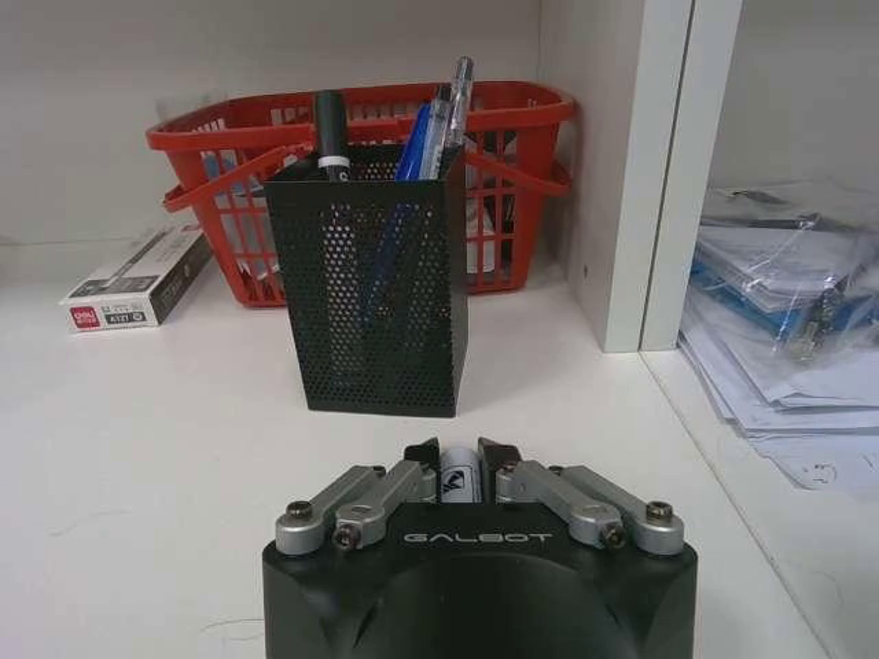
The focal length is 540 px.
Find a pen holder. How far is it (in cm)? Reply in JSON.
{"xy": [371, 246], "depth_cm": 21.2}
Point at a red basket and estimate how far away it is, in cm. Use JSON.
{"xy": [224, 147], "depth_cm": 28.3}
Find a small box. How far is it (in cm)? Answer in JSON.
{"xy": [135, 288], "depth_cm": 34.3}
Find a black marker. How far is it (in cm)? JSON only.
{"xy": [331, 120], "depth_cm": 25.0}
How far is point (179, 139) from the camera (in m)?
0.283
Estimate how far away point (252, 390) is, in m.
0.277
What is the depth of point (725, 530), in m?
0.188
